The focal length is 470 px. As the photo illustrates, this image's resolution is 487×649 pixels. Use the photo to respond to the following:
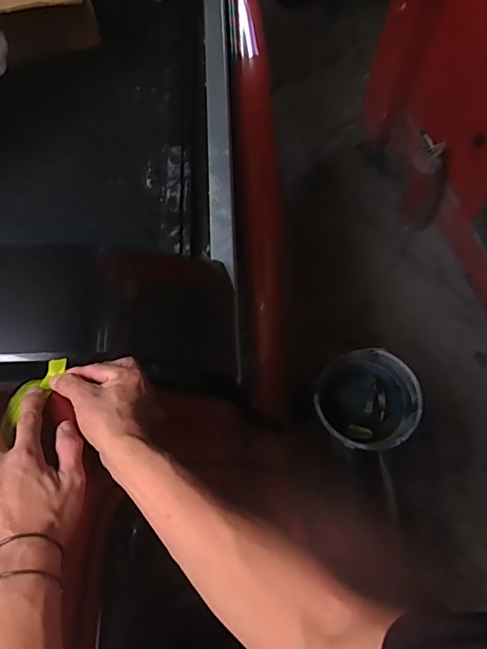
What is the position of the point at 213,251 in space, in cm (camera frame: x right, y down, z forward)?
(-6.3, -15.5, 99.9)

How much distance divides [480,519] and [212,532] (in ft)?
6.418

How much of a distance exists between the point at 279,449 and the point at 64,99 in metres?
1.027

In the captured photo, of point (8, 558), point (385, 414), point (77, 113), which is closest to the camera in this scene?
point (8, 558)

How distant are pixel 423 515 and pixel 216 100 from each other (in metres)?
1.851

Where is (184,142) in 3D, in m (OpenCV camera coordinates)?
(-0.139, -0.430, 1.110)

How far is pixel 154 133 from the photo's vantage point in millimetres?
1130

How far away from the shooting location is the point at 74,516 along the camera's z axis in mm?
443

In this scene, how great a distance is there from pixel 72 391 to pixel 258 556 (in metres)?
0.260

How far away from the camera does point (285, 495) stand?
1.132m

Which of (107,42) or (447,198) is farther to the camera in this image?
(447,198)

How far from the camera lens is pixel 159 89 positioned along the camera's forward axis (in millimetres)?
1177

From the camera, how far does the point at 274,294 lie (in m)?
1.292

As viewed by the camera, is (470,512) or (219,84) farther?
(470,512)

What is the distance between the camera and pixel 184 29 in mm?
1266

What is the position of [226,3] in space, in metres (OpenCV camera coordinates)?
(-0.047, -0.915, 1.341)

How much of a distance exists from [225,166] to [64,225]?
0.376m

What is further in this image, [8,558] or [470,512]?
[470,512]

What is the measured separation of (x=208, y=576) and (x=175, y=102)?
42.55 inches

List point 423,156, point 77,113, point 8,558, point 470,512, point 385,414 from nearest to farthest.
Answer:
point 8,558, point 77,113, point 385,414, point 470,512, point 423,156

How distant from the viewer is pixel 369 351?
1.306 m

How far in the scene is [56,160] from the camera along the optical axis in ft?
3.608

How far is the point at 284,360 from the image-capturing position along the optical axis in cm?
133.7
